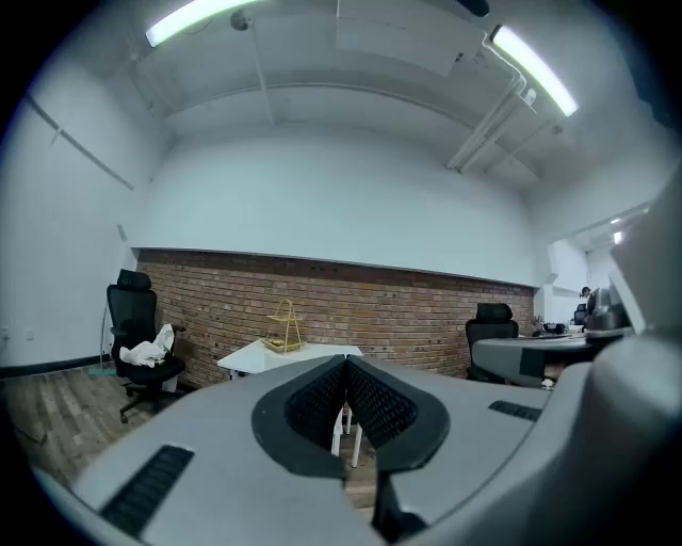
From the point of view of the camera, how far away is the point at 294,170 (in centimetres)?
132.0

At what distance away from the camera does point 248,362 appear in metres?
0.71

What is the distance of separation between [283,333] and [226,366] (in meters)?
0.61

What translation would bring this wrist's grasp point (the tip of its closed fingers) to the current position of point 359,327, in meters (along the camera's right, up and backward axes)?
(0.120, -0.375, -1.180)

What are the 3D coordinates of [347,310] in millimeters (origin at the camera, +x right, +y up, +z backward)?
(32, -287, -1303)

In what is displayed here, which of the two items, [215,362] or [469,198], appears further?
[469,198]

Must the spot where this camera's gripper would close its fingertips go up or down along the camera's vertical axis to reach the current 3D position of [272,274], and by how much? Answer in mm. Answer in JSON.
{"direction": "up", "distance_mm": 64}

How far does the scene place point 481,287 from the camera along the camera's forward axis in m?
1.47

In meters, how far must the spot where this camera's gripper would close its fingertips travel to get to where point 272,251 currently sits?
1.25

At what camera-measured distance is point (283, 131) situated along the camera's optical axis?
1390 millimetres

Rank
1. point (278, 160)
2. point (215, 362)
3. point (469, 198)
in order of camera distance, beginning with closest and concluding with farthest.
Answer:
1. point (215, 362)
2. point (278, 160)
3. point (469, 198)

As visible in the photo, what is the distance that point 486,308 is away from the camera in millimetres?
1109

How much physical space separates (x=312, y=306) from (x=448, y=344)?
1.33 metres

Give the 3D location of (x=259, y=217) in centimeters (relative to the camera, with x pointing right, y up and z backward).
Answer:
(-71.0, 49.6, -122.5)

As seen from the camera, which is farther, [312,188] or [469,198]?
[469,198]

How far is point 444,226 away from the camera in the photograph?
1385 mm

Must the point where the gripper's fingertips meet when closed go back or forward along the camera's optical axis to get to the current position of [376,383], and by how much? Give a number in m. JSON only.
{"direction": "back", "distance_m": 0.032}

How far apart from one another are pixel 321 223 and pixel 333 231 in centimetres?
12.1

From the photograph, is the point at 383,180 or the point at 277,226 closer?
the point at 277,226

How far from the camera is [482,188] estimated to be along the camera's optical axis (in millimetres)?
1564

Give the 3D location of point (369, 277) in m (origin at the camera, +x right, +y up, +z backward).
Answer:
(0.215, -0.016, -1.363)

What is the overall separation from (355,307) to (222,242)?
1255 millimetres

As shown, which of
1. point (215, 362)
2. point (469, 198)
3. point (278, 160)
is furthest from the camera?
point (469, 198)

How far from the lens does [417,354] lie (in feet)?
4.26

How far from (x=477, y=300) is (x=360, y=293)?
1.32 m

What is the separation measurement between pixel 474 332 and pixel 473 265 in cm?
66.6

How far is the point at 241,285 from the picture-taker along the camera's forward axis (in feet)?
4.10
